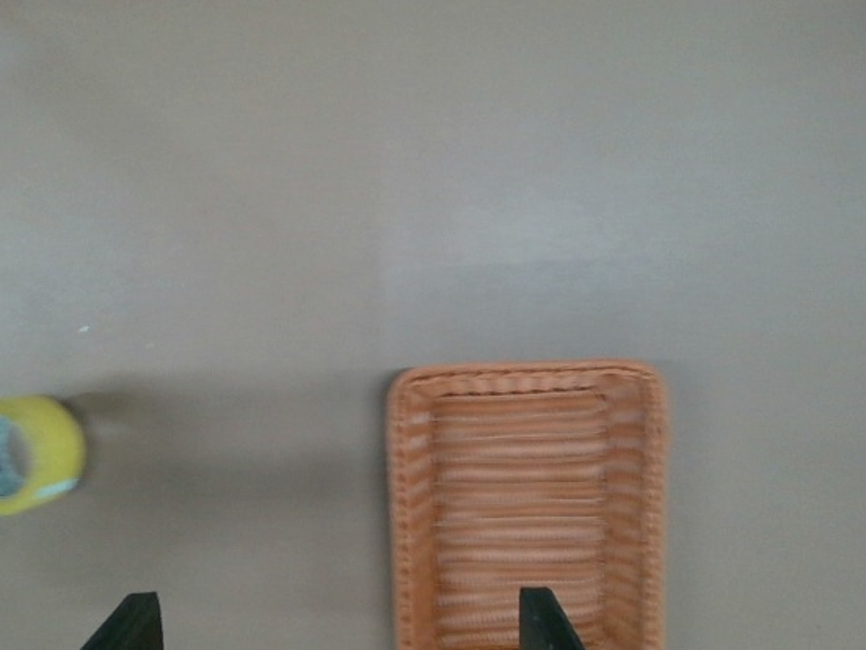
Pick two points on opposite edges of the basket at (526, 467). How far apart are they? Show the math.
True size ≈ 24.5 cm
Edge pixels: (393, 541), (663, 536)
Apparent size = √((663 − 393)² + (541 − 536)²) = 270 px
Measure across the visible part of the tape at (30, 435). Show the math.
True size ≈ 10.7 cm
Edge pixels: (8, 399), (29, 508)
Apparent size = √((29 − 8)² + (508 − 399)²) = 111 px
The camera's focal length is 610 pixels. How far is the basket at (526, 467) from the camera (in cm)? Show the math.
Depth = focal length × true size / apparent size = 610 × 24.5 / 270 = 55.4 cm
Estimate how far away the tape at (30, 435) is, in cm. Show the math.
Depth = focal length × true size / apparent size = 610 × 10.7 / 111 = 58.8 cm
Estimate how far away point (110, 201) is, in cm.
60.7
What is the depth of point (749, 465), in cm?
58.8
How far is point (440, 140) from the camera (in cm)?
57.4
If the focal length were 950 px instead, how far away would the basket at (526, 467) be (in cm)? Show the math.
Depth = focal length × true size / apparent size = 950 × 24.5 / 270 = 86.2 cm
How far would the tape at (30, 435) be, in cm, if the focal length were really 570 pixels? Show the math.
Depth = focal length × true size / apparent size = 570 × 10.7 / 111 = 54.9 cm
